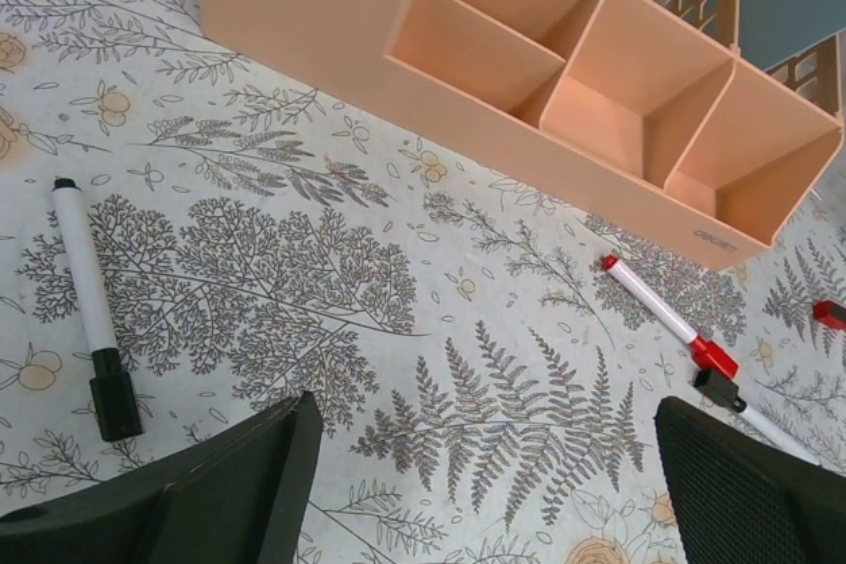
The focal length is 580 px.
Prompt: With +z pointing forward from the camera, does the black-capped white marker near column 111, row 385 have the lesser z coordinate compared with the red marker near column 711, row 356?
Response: Yes.

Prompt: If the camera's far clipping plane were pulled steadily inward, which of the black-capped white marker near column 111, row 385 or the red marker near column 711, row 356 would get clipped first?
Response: The red marker.

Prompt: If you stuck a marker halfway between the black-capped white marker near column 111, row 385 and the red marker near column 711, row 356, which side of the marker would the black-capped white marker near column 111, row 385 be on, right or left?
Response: Left.

